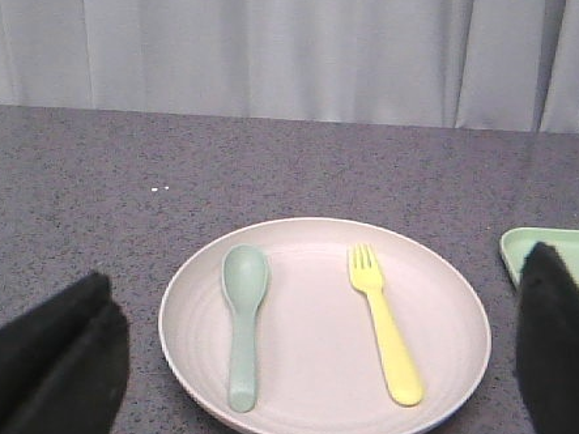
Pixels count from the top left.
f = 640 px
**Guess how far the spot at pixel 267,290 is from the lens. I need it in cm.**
50.1 centimetres

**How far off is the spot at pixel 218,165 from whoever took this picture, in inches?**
26.9 inches

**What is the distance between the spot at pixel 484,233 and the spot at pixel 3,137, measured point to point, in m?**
0.515 metres

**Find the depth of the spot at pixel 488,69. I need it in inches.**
29.7 inches

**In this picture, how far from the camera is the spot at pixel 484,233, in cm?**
59.2 centimetres

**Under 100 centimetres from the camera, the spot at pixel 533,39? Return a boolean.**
true

